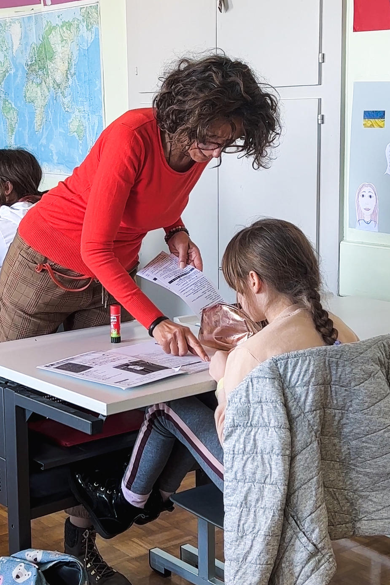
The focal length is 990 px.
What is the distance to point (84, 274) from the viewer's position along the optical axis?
2521 mm

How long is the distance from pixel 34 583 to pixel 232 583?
48cm

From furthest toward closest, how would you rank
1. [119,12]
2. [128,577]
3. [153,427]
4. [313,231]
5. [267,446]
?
[119,12], [313,231], [128,577], [153,427], [267,446]

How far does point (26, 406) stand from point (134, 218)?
0.55 m

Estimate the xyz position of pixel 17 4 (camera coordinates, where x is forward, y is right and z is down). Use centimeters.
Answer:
(480, -87, -141)

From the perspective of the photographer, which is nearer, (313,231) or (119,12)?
(313,231)

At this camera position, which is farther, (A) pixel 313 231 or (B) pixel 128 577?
(A) pixel 313 231

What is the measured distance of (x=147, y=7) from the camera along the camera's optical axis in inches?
159

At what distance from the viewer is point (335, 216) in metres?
3.37

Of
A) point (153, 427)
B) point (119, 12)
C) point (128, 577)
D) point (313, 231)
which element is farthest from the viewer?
point (119, 12)

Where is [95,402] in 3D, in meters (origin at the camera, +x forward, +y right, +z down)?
(1.93, -0.19, 0.21)

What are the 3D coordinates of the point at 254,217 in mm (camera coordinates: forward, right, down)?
(3678, 221, -277)

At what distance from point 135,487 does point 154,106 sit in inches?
34.2

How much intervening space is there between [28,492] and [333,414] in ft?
2.57

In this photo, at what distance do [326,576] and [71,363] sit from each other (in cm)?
74

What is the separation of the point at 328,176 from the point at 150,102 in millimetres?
1112

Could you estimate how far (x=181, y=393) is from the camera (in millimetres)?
2044

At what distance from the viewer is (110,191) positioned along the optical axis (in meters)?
2.24

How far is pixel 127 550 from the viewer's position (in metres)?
2.97

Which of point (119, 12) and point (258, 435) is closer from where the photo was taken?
point (258, 435)

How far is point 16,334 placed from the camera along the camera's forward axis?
2597mm

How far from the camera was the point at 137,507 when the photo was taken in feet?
7.50

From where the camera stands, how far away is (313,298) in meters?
1.97
